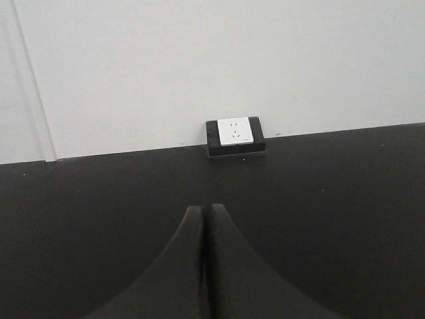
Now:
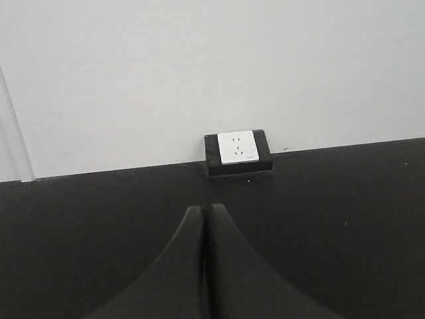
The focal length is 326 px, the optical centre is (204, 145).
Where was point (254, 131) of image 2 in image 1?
[250, 117]
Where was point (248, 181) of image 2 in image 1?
[244, 159]
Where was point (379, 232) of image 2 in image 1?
[350, 196]
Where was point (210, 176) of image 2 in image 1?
[210, 156]
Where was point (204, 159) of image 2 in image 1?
[205, 142]
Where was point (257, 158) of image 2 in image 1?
[252, 140]
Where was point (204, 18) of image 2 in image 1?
[206, 18]
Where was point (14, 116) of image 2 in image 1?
[41, 103]
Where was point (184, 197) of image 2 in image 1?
[188, 172]
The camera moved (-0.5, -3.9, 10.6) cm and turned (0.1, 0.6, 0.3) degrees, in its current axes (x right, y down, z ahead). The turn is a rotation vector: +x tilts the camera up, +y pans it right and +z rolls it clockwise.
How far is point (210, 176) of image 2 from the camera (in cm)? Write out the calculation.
Same point in image 1: (210, 156)
Lens distortion: small
Corrected for the turn = (210, 156) rotated by (-0.1, -0.6, -0.3) degrees = (207, 157)
Disparity in y = 157 − 176 = -19 px
Pixels from centre = 157 − 145 = 12 px
Depth = (focal length × move down − pixels from centre × move ahead) ÷ disparity = (326 × (-3.9) − 12 × 10.6) ÷ (-19) = (-1271.4 − 127.2) ÷ (-19) = -1398.6 ÷ (-19) = 73.6 cm
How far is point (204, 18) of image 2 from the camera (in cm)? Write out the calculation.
Same point in image 1: (206, 18)
Lens distortion: small
Corrected for the turn = (206, 18) rotated by (-0.1, -0.6, -0.3) degrees = (202, 19)
Disparity in x = 202 − 204 = -2 px, too small to triangulate
Estimated depth ≈ 69.6 cm
